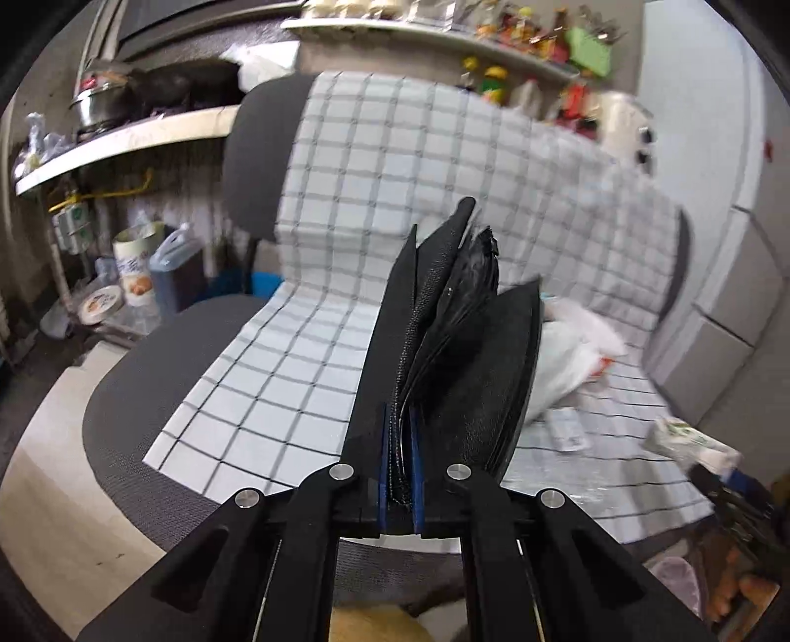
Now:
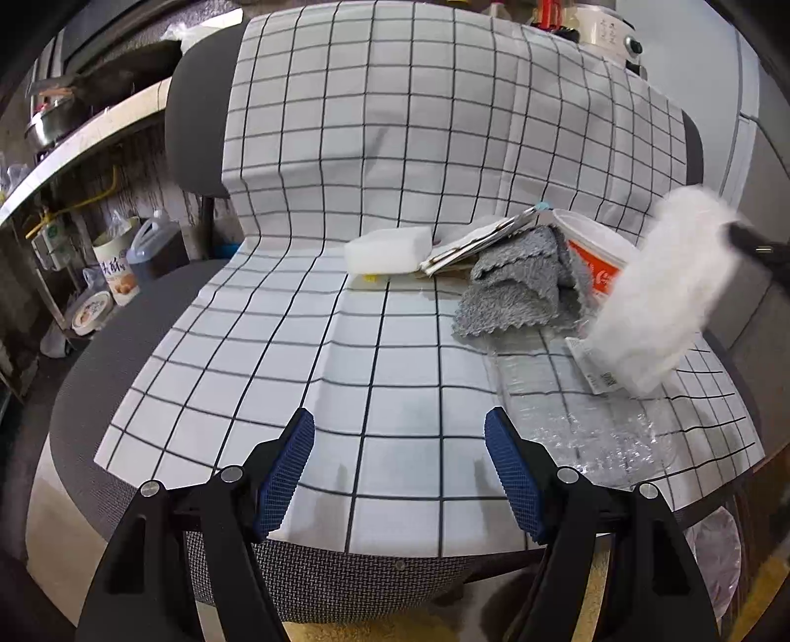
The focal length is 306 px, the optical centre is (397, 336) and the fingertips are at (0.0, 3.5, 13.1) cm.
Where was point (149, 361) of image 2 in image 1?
[200, 381]
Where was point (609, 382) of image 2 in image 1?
[575, 443]
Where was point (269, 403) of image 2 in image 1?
[317, 435]
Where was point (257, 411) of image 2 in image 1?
[307, 440]
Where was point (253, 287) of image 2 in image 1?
[293, 332]
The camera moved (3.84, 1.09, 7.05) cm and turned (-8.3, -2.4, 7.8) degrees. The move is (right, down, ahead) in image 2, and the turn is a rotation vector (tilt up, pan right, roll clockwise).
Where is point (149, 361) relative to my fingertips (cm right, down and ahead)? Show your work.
Same point in image 1: (200, 381)
Lens distortion: too large to triangulate
Depth ≈ 20.8 cm
Right of the camera ≈ -22.6 cm
Down from the camera ≈ 2.2 cm
Offset = (right, down, depth) − fingertips = (-22.6, 2.2, 20.8) − (0.0, 3.5, 13.1) = (-22.6, -1.3, 7.7) cm
Between the fingers? no
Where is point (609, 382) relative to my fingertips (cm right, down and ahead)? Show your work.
Same point in image 1: (575, 443)
Lens distortion: too large to triangulate
Depth ≈ 19.8 cm
Right of the camera ≈ 16.7 cm
Down from the camera ≈ 3.6 cm
Offset = (right, down, depth) − fingertips = (16.7, 3.6, 19.8) − (0.0, 3.5, 13.1) = (16.7, 0.1, 6.7) cm
Between the fingers? no
